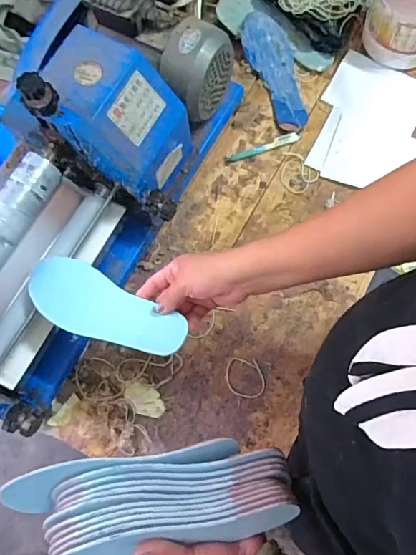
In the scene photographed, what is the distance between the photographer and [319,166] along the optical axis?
0.80m

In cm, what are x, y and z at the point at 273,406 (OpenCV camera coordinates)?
(10.3, 20.1, 66.8)

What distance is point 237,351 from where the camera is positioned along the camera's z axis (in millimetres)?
705

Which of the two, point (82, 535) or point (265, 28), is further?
point (265, 28)

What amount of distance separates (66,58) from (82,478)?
531 mm

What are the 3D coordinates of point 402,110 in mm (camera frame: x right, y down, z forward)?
(360, -298, 825)

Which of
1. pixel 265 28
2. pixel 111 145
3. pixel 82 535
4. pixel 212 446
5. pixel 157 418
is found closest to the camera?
pixel 82 535

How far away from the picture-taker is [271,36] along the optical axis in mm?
865

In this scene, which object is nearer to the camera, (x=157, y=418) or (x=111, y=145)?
(x=111, y=145)

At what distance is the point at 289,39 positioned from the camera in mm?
870

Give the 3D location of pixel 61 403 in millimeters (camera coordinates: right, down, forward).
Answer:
(-219, 198, 694)

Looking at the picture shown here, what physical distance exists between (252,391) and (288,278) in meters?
0.27

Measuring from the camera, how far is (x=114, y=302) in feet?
1.83

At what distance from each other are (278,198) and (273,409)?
0.36 meters

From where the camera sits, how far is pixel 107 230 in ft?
2.31

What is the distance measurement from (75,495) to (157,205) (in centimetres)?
40.3

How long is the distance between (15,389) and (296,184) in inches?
21.80

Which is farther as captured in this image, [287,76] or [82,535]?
[287,76]

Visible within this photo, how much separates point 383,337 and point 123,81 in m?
0.52

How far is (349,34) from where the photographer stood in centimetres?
87.9

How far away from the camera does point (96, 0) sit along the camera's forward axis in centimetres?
67.8

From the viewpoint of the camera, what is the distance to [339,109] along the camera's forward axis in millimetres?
827

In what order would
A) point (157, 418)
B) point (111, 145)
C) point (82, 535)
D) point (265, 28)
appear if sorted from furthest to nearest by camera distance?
point (265, 28) > point (157, 418) > point (111, 145) > point (82, 535)
